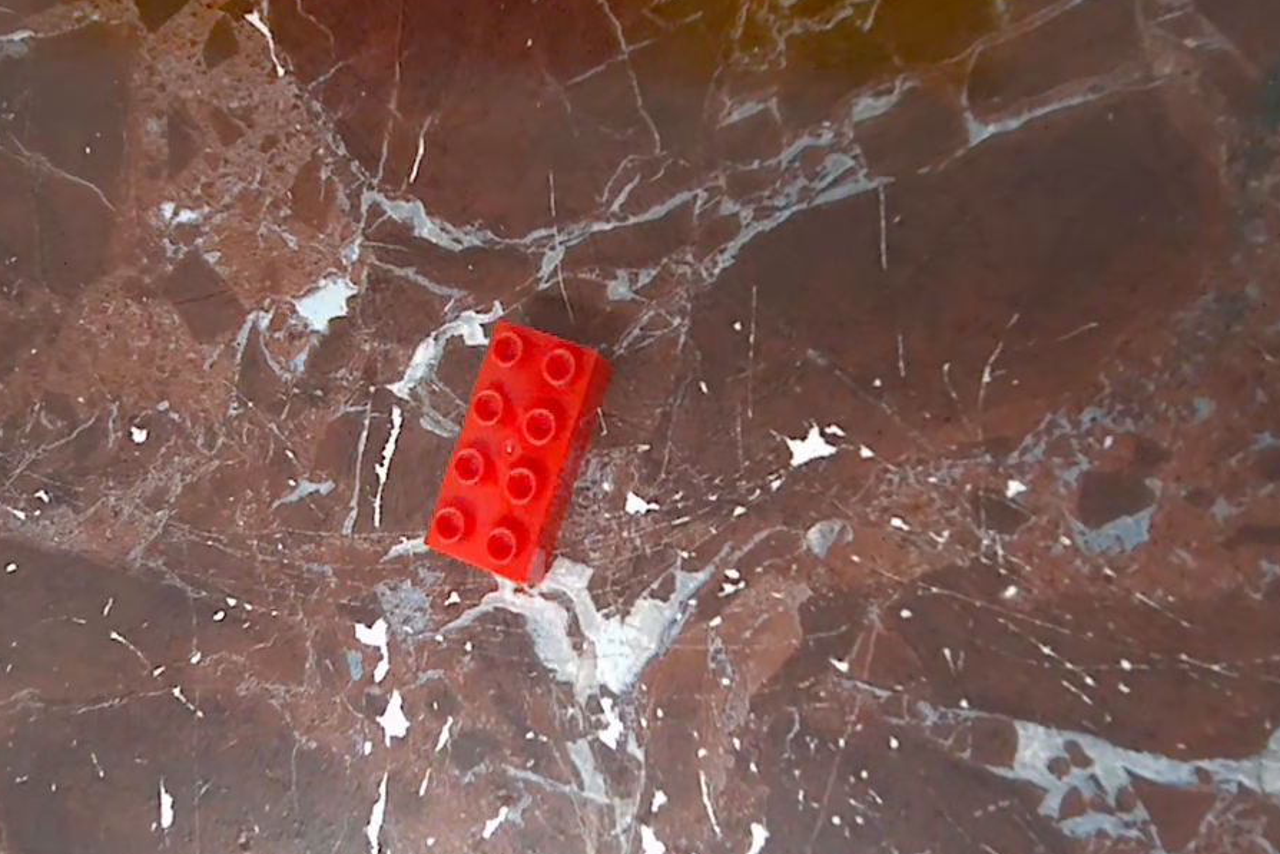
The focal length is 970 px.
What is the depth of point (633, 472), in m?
0.278
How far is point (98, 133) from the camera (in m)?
0.346
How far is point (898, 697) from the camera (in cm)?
25.1
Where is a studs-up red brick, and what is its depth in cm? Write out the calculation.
Pixel: (537, 389)
Opposite edges: (480, 567), (556, 339)
Apparent size = √((556 − 480)² + (567 − 339)²) = 240 px
True size ≈ 6.2 cm
Distance = focal length × true size / apparent size = 970 × 6.2 / 240 = 25.1 cm
